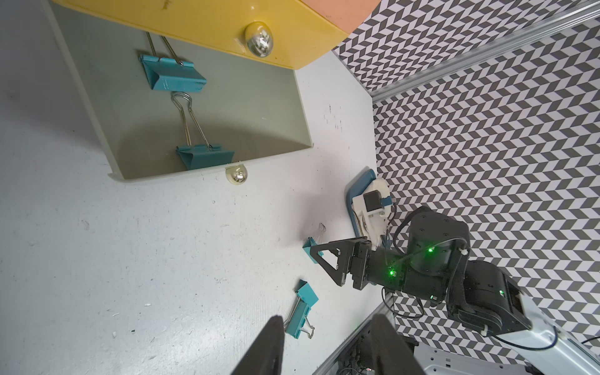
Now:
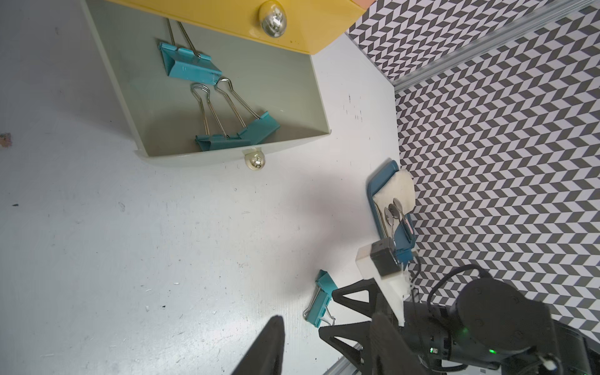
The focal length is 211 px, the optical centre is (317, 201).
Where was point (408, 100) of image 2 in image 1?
[385, 111]
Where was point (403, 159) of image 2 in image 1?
[380, 168]
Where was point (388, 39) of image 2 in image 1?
[367, 53]
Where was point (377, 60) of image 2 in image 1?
[356, 71]
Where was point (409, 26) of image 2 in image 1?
[387, 42]
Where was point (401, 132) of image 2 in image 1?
[378, 141]
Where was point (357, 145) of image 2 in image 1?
[337, 155]
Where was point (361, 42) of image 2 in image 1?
[341, 53]
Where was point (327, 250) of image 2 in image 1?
[307, 259]
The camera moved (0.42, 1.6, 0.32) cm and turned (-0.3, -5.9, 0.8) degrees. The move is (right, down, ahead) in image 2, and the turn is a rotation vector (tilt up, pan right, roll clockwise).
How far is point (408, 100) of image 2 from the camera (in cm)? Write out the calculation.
In image 1: (385, 111)
Lens distortion: small, but non-square pixels can throw off triangulation
Estimated depth: about 80.7 cm
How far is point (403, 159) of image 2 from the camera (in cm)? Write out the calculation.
In image 1: (380, 168)
Lens distortion: small
Corrected for the turn = (380, 168) rotated by (0.3, 5.9, -0.8) degrees = (404, 165)
Parallax in y = 165 - 159 = 6 px, too small to triangulate
Estimated depth: about 82.7 cm
